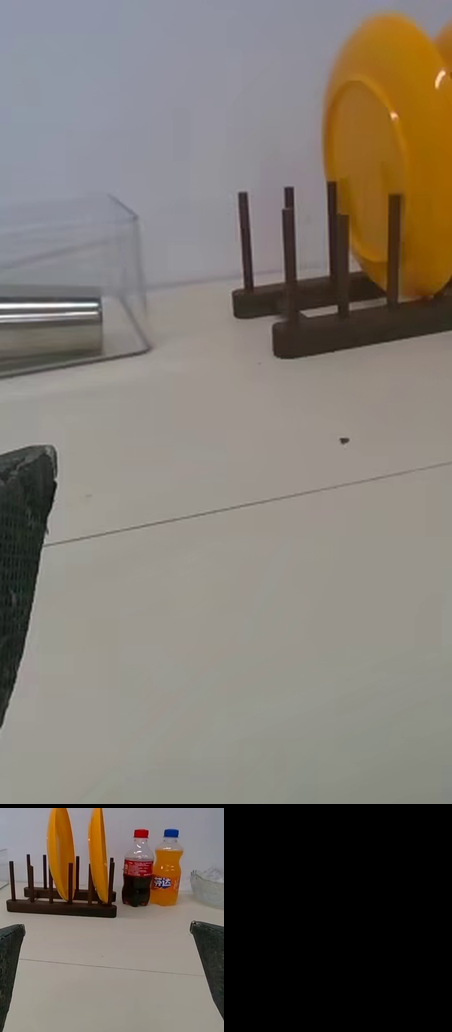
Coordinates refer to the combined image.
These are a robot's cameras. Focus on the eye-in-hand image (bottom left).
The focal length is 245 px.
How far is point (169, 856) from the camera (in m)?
0.48
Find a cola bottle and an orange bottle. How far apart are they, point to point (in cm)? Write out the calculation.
Cola bottle: pixel (136, 868), depth ≈ 47.7 cm
Orange bottle: pixel (165, 867), depth ≈ 48.9 cm
Offset across the image ≈ 6.2 cm
Depth offset = 48.9 - 47.7 = 1.2 cm
Straight-line distance = √(offset across the image² + depth offset²) = √(6.2² + 1.2²) = 6.3 cm
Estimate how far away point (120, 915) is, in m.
0.46
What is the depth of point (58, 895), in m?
0.53
